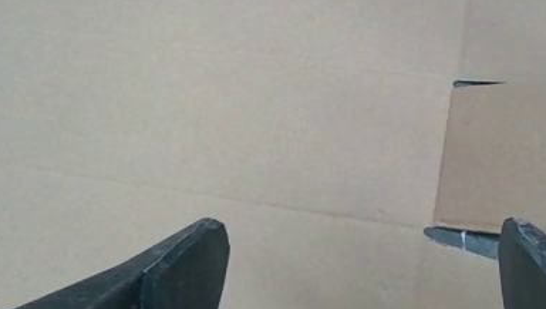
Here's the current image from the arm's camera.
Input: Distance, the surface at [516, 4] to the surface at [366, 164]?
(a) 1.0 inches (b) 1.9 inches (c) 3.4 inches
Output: (c) 3.4 inches
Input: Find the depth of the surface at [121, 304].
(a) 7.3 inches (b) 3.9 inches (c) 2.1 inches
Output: (b) 3.9 inches
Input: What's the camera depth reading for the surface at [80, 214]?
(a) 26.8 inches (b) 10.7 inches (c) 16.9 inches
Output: (b) 10.7 inches
